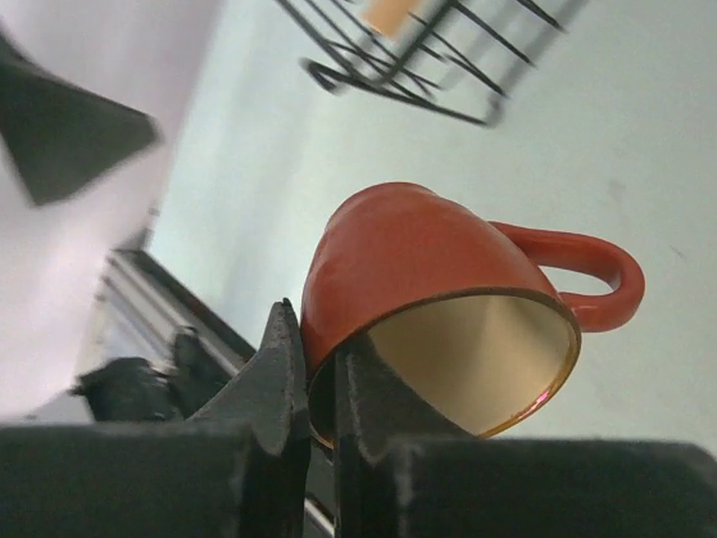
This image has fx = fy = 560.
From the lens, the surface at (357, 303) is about 11.4 cm away.
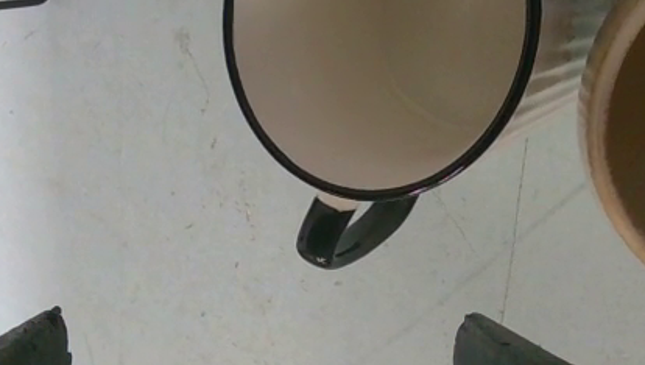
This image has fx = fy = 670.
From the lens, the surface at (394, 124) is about 24.1 cm away.
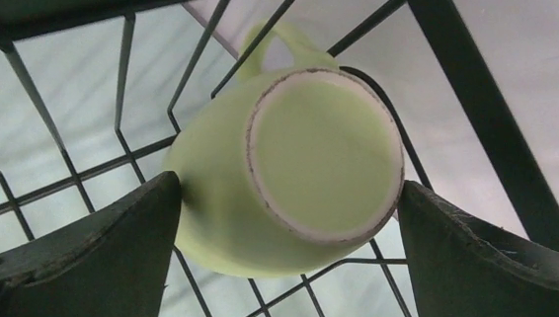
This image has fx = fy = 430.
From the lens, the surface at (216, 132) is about 12.4 cm away.
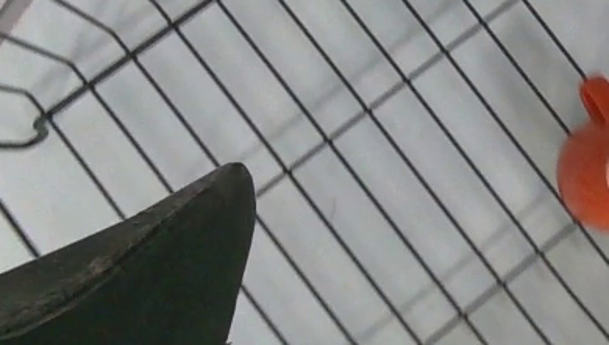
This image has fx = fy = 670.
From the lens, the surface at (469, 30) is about 36.9 cm away.
